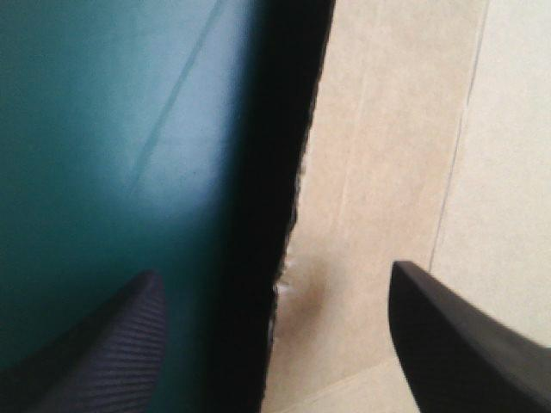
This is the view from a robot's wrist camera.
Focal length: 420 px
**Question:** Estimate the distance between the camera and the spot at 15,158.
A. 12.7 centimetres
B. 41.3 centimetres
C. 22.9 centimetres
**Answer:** A. 12.7 centimetres

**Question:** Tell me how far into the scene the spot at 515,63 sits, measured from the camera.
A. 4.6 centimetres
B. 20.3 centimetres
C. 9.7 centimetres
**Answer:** B. 20.3 centimetres

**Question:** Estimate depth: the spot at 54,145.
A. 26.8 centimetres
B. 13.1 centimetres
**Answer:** B. 13.1 centimetres

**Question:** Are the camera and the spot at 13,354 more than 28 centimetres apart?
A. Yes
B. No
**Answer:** B. No

